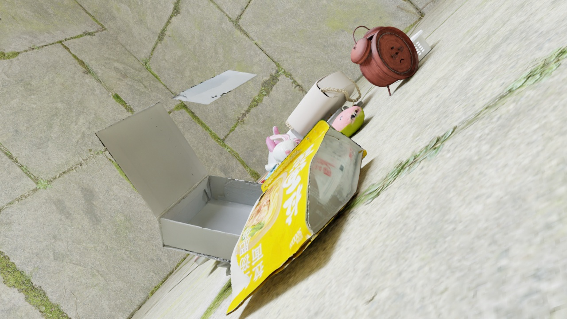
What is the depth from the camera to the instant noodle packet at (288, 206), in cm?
49.2
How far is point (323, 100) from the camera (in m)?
1.159
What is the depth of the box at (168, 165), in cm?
68.1
